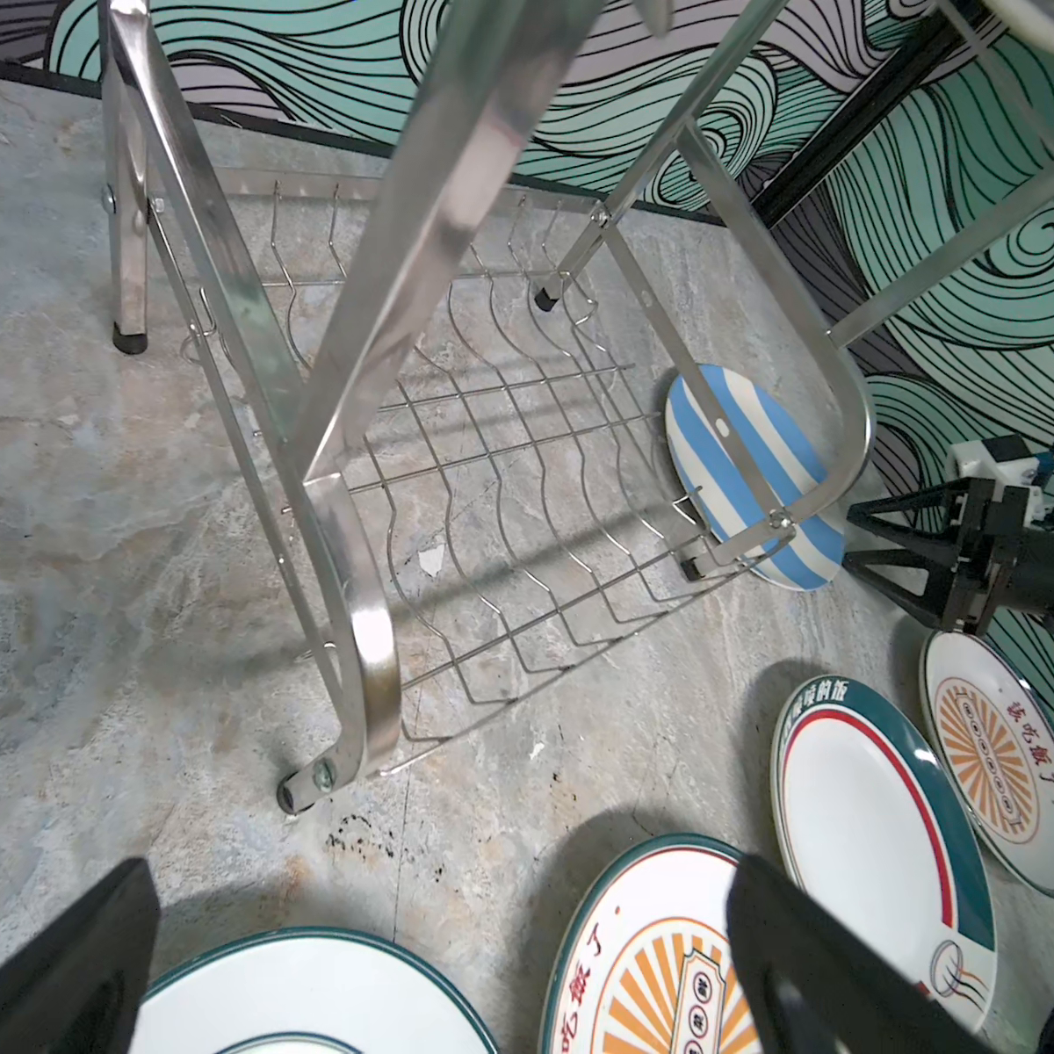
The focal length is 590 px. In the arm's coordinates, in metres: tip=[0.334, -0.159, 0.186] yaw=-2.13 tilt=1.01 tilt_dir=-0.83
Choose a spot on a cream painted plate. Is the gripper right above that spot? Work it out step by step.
Cream painted plate: at (644, 990)
Where the gripper would land: (255, 883)
Gap right in the picture ≈ 0.193 m
Gap up in the picture ≈ -0.044 m
Picture right, in the arm's axes = (cos(yaw), sin(yaw)) = (cos(-2.13), sin(-2.13)) = (-0.531, -0.848)
Picture up, in the arm's axes = (-sin(yaw), cos(yaw)) = (0.848, -0.531)
Move = gap right × picture right + gap up × picture up = 0.193 × (-0.531, -0.848) + (-0.044) × (0.848, -0.531) = (-0.140, -0.140) m
Target = tip + move = (0.334, -0.159) + (-0.140, -0.140) = (0.194, -0.299) m
Length of the move = √((-0.140)² + (-0.140)²) = 0.198 m
Lined up (within 0.02 m)? 0.198 ≥ 0.02, so no
